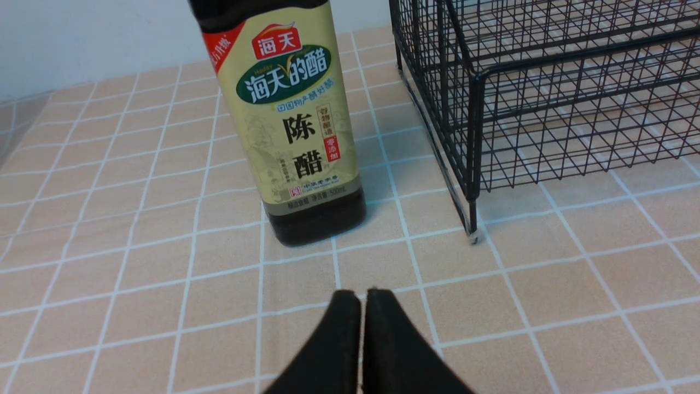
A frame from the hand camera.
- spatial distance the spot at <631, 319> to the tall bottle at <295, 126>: 20 centimetres
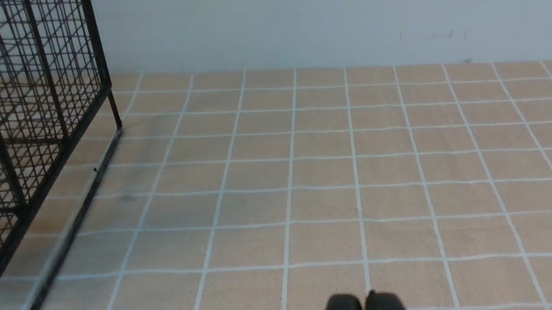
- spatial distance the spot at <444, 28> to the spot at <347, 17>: 9 centimetres
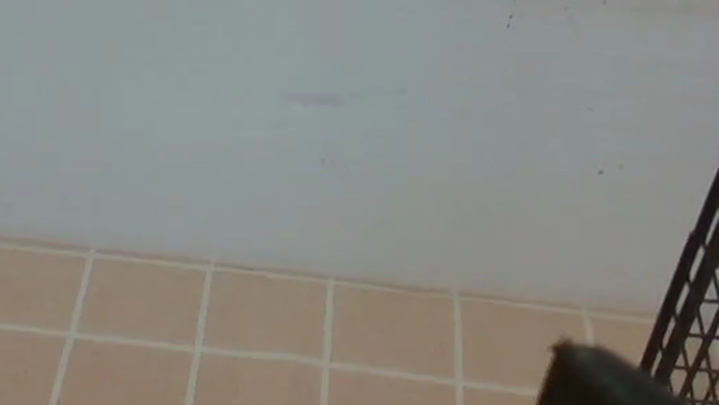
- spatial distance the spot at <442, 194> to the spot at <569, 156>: 5 centimetres
